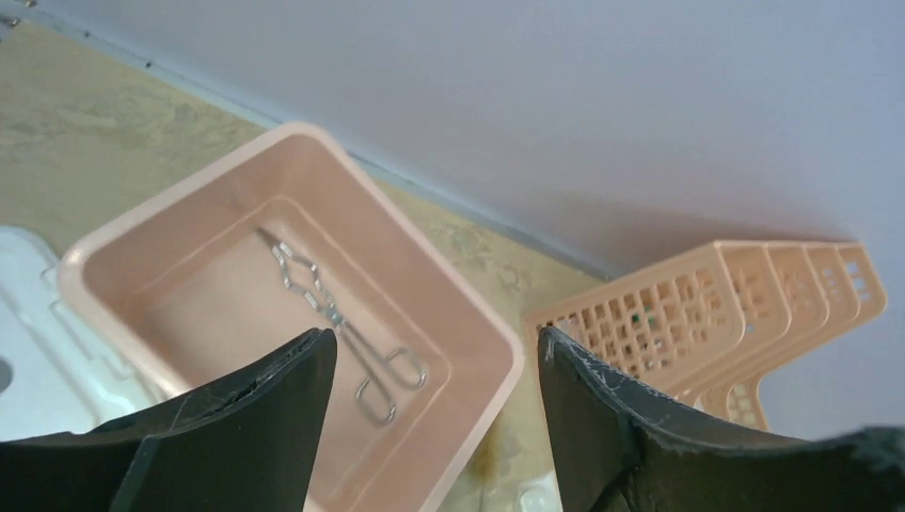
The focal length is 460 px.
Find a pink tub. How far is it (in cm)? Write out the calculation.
Position in the image: (172, 196)
Opposite edges: (165, 190), (461, 467)
Size in pixels = √((461 − 165)² + (467 − 190)²) = 405 px
Real size ≈ 28.8 cm
Depth = focal length × real size / size in pixels = 460 × 28.8 / 405 = 32.7 cm
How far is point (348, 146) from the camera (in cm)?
56.3
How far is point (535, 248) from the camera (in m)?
0.661
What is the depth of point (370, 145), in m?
0.552
